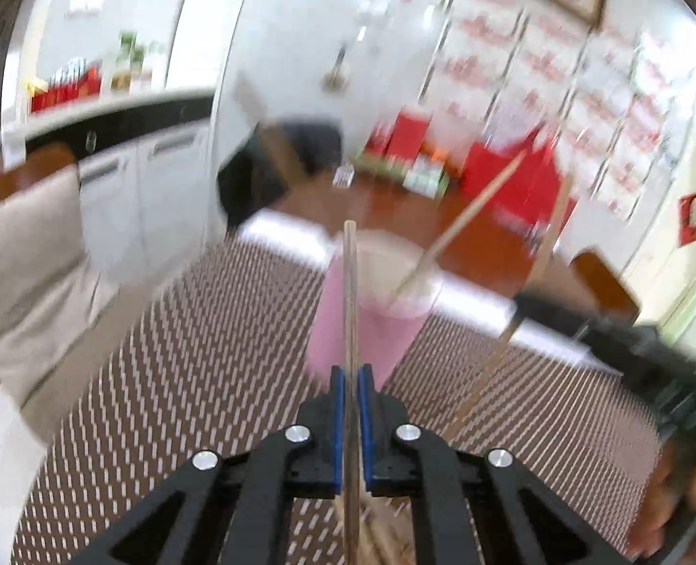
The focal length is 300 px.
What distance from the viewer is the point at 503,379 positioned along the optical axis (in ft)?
0.99

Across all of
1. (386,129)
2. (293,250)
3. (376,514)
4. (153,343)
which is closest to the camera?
(376,514)

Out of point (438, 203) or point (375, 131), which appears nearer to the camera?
point (438, 203)

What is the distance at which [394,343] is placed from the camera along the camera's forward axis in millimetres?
192

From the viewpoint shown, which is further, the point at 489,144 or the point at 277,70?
the point at 277,70

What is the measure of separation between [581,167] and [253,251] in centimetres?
127.6

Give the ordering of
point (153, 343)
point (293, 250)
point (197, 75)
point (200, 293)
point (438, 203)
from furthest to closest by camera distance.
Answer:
1. point (197, 75)
2. point (438, 203)
3. point (293, 250)
4. point (200, 293)
5. point (153, 343)

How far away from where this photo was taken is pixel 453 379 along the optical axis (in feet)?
0.93

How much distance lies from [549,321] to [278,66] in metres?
1.30

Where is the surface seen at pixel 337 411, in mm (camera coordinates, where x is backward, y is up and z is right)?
(-91, -42, -4)

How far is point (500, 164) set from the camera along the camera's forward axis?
0.83 metres

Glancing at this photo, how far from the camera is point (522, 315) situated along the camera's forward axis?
113 millimetres

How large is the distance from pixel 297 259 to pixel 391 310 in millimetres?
219

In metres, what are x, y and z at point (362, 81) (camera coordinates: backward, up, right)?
(-0.946, 0.765, 0.053)

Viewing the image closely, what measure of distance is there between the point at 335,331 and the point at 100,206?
986 millimetres

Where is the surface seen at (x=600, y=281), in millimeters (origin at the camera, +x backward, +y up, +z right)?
(-801, 22, 920)

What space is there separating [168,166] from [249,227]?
90.9 cm

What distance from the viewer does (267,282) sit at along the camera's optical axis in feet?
1.06

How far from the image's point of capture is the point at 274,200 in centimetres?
63.0

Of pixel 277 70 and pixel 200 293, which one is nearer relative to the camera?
pixel 200 293

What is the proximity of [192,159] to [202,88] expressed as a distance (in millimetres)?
324

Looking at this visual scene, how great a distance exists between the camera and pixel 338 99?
3.293ft

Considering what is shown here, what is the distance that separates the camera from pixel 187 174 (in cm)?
112.2
